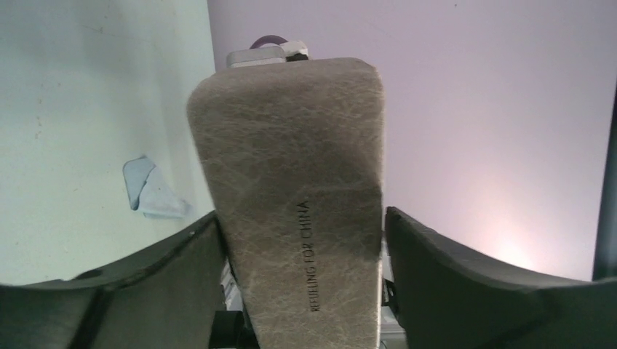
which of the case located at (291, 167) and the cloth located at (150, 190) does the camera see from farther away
Farther: the cloth
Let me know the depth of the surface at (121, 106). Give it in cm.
Somewhere near 38.1 centimetres.
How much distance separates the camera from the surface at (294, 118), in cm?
About 10.2 centimetres from the camera.
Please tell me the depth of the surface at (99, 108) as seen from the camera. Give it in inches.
It's 13.5 inches away.
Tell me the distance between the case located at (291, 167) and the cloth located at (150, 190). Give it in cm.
Roughly 38.5 centimetres in a straight line.
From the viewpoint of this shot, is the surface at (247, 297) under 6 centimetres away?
no
